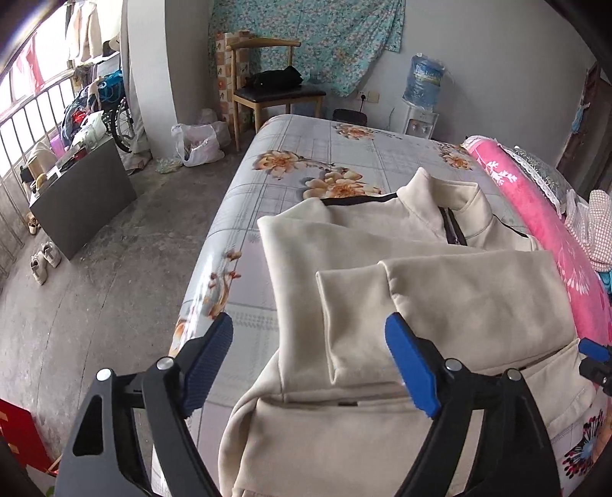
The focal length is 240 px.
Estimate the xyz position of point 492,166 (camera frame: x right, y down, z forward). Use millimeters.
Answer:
(554, -270, 497)

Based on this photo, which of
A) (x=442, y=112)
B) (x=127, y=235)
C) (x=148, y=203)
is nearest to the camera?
(x=127, y=235)

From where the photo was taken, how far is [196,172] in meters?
1.200

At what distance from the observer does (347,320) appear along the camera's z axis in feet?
0.674

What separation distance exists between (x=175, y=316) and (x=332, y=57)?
183.3cm

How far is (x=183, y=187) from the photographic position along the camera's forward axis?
1.107 metres

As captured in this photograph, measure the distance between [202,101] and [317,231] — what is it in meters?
1.626

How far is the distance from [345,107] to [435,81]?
28.89 inches

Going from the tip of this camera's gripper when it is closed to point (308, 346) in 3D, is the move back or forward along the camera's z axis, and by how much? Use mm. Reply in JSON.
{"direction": "forward", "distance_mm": 59}

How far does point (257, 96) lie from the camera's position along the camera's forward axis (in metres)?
0.920

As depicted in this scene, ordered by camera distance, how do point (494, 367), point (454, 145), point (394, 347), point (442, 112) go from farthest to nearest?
point (442, 112), point (454, 145), point (494, 367), point (394, 347)

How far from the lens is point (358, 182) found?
0.372 m

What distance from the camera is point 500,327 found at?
0.201m

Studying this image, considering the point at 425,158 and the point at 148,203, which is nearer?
the point at 425,158

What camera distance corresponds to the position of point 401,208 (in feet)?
1.025

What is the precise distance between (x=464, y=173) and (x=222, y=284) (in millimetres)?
568

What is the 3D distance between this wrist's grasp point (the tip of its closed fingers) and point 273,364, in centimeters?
7.6

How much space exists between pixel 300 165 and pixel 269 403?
1.173ft

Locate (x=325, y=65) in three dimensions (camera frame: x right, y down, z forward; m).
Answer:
(0.141, -1.395, 1.283)

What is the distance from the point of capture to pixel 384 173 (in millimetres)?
399

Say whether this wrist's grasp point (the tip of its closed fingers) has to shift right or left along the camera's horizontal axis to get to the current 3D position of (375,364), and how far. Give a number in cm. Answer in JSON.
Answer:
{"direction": "right", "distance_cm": 5.7}

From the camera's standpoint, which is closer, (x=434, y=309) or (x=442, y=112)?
(x=434, y=309)

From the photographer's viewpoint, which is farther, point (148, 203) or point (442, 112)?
point (442, 112)

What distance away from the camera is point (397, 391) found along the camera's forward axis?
0.552ft

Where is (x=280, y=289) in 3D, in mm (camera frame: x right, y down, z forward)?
(-24, 30, 217)

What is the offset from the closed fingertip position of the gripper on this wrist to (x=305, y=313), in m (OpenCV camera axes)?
(0.000, 0.015, 0.075)

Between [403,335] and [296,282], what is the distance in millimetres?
141
